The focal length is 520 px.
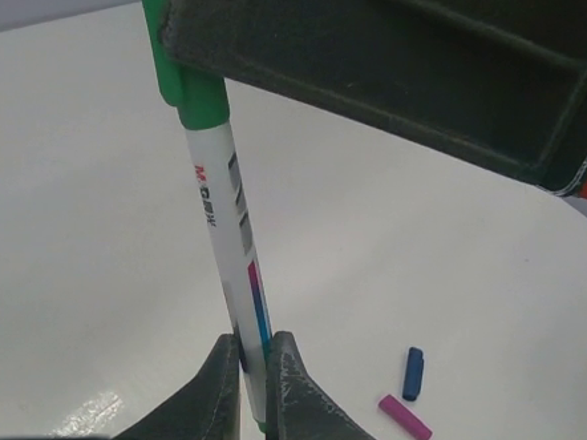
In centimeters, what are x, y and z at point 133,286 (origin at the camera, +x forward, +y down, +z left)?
(37.8, 4.9, 11.8)

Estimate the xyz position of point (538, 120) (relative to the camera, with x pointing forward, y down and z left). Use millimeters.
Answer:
(107, -20, -50)

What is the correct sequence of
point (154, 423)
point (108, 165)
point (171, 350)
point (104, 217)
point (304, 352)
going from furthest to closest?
point (108, 165) → point (104, 217) → point (304, 352) → point (171, 350) → point (154, 423)

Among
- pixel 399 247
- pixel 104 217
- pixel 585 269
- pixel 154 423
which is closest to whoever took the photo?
pixel 154 423

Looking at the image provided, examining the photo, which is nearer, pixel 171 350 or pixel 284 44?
pixel 284 44

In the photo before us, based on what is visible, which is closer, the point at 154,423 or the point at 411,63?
the point at 154,423

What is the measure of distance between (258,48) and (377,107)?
0.086 ft

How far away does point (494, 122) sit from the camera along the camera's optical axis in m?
0.108

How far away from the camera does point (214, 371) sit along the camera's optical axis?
111mm

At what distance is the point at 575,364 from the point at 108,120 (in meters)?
0.479

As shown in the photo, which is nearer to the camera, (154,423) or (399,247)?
(154,423)

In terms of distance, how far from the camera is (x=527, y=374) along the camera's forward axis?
16.76 inches

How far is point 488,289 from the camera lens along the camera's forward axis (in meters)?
0.480

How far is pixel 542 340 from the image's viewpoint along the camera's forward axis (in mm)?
455

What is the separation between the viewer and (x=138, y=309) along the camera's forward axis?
36.6 centimetres

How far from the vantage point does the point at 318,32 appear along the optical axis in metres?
0.099

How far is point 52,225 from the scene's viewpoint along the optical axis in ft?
1.291

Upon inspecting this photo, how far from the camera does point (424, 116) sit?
107 mm

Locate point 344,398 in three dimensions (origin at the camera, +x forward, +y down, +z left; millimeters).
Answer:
(364, 128, -37)

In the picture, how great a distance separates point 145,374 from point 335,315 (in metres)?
0.154

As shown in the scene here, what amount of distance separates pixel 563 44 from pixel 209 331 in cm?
31.2

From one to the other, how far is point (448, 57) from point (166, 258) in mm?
331

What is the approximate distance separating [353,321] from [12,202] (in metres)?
0.283
